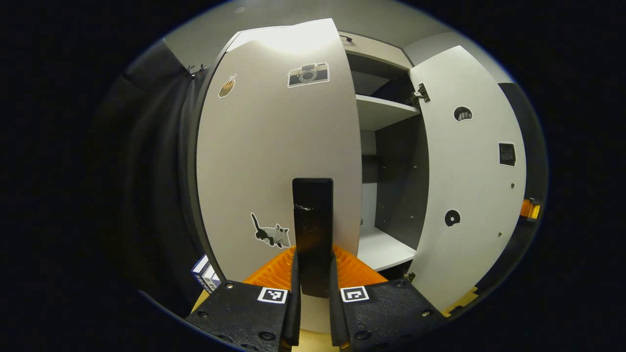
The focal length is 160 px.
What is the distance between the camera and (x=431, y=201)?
29.6cm

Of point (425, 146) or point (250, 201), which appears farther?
point (425, 146)

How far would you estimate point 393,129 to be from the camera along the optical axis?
447 mm

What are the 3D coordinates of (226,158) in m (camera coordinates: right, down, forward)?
(-0.117, -0.030, 0.186)

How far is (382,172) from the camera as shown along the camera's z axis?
547mm

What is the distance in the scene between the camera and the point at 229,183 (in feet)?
0.617

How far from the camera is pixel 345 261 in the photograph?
0.342ft

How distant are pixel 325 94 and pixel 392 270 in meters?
0.581

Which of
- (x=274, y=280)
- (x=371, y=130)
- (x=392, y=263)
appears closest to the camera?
(x=274, y=280)

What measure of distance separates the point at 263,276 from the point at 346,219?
9.6 centimetres

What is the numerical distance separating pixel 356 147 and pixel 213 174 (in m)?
0.195

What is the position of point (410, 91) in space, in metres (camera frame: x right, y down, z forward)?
(0.270, -0.276, 0.310)

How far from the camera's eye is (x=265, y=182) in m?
0.172

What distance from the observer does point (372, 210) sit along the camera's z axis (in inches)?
23.46

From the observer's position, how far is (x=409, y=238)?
37.4 cm

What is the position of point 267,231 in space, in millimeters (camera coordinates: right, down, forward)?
(-59, 78, 182)

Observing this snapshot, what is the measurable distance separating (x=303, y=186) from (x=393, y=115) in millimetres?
409

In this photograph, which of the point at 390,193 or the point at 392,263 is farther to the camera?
the point at 390,193

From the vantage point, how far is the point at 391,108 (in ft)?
1.076

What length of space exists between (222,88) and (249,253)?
29.9 cm

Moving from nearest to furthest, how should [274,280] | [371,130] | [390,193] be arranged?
[274,280], [390,193], [371,130]

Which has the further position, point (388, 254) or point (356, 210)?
point (388, 254)

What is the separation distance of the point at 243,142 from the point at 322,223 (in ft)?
0.470
